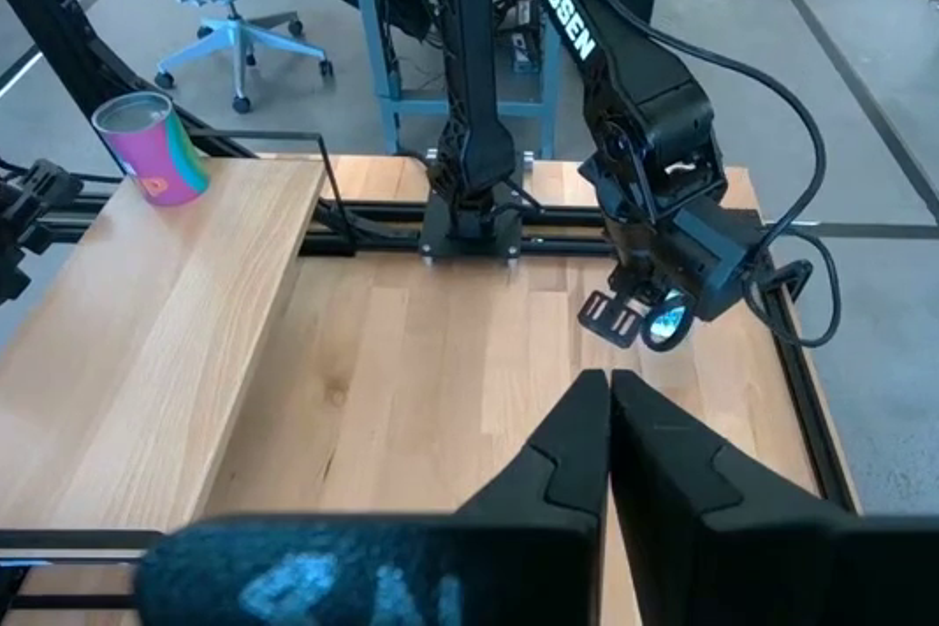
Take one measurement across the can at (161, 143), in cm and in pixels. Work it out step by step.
Real span ≈ 6.3 cm
Endpoints: (121, 164), (185, 132)
Apparent span = √((185 − 121)² + (164 − 132)²) = 72 px
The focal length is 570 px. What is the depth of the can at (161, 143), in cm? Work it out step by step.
Depth = focal length × real span / apparent span = 570 × 6.3 / 72 = 49.9 cm
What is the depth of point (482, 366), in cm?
63.6
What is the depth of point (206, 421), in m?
0.419
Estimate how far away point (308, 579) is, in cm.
3.5
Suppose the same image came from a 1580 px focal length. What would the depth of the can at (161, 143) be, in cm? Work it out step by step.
Depth = focal length × real span / apparent span = 1580 × 6.3 / 72 = 138.2 cm
